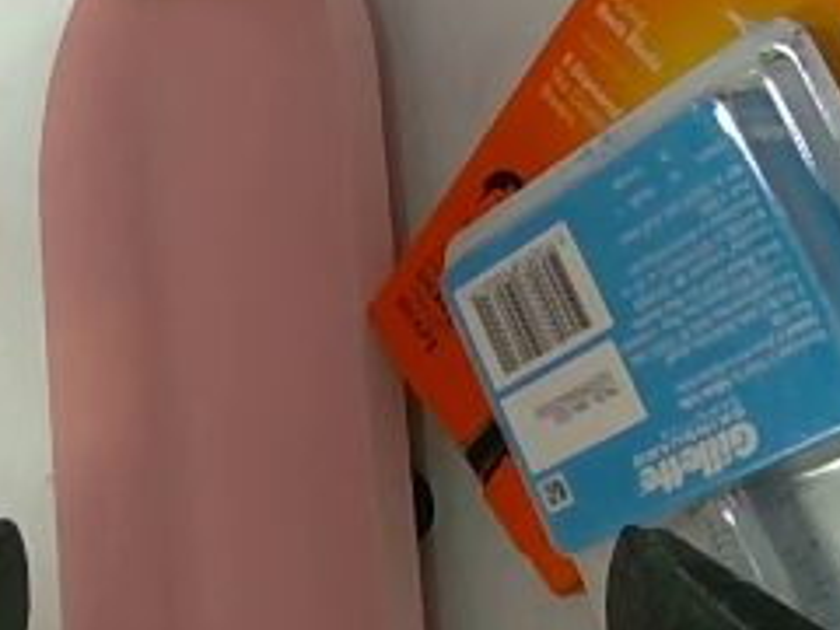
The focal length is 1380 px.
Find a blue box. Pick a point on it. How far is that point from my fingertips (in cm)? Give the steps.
Where the fingertips would meet: at (291, 526), depth ≈ 14.9 cm
Blue box: at (680, 323), depth ≈ 27.3 cm
Forward = object depth - fingertip depth = 27.3 - 14.9 = 12.4 cm
Right of the fingertips ≈ 7.5 cm
Down from the fingertips ≈ -2.4 cm
Distance = √(forward² + right² + down²) = √(12.4² + 7.5² + (-2.4)²) = 14.7 cm
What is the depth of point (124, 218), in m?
0.475
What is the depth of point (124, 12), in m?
0.476
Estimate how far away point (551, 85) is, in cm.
32.8
